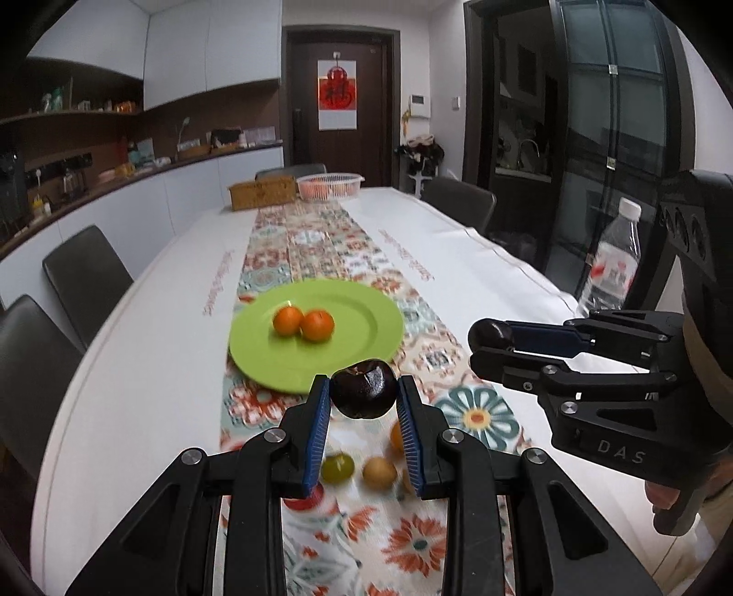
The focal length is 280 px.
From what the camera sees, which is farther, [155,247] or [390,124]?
[390,124]

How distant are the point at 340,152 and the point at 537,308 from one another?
2.276m

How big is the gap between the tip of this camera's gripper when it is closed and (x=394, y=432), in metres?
0.113

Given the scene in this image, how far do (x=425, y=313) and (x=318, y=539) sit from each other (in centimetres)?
31.7

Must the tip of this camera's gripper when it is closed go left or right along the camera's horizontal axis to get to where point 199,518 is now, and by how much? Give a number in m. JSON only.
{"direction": "left", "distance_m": 0.041}

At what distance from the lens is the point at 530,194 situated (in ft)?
6.574

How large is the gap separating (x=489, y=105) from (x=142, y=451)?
230.6cm

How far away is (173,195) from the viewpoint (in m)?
1.536

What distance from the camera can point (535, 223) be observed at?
7.140ft

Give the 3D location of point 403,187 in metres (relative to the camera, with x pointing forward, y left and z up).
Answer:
(2.255, -0.346, 1.068)

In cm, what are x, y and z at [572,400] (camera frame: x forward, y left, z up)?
(8.4, -8.2, -3.5)

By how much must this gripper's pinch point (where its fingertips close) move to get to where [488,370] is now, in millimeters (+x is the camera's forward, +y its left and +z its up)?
(5, -66, 4)

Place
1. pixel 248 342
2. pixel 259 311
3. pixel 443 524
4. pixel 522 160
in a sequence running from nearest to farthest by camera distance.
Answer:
pixel 443 524 < pixel 248 342 < pixel 259 311 < pixel 522 160

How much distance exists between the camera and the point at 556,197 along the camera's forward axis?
3.751 ft

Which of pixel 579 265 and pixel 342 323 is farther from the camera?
pixel 579 265

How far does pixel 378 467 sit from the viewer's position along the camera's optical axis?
19.1 cm

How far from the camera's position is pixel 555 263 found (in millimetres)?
1298

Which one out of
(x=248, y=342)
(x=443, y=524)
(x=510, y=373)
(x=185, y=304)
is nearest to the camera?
(x=510, y=373)

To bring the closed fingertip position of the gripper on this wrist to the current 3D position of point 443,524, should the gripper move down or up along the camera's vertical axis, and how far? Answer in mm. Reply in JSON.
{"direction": "down", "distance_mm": 130}

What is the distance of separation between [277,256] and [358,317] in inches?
11.24

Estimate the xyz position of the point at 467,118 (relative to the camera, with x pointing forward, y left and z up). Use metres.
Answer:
(1.525, -0.721, 1.343)

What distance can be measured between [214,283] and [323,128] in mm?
2129

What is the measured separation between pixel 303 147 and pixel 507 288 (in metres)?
2.210

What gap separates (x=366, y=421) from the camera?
0.829ft

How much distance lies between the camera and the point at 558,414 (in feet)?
0.269

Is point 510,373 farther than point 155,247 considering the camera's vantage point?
No

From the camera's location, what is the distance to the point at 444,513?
6.82 inches
